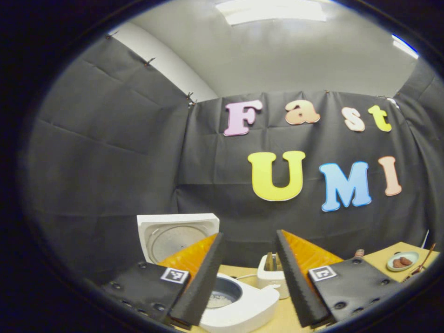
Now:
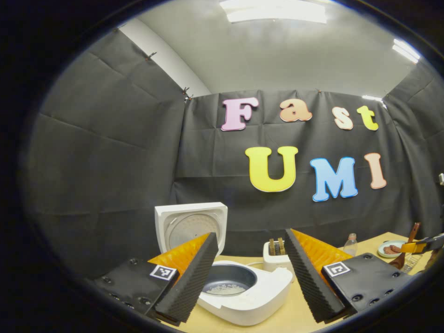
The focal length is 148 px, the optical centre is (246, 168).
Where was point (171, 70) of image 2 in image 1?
[176, 75]
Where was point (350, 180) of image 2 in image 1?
[363, 186]
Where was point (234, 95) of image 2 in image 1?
[238, 99]
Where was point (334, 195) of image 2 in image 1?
[346, 204]
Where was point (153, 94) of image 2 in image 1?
[153, 100]
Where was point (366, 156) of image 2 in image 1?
[380, 160]
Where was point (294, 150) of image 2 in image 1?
[301, 155]
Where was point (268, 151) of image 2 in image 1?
[273, 156]
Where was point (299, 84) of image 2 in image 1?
[307, 85]
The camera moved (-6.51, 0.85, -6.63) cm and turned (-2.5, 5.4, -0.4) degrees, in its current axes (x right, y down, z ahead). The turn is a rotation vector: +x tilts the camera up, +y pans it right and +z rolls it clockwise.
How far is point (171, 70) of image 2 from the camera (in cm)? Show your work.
Same point in image 1: (176, 75)
Lens distortion: too large to triangulate
Depth by eye ≈ 151.6 cm
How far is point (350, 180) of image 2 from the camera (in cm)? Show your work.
Same point in image 1: (363, 186)
Lens distortion: too large to triangulate
Depth by eye ≈ 81.8 cm
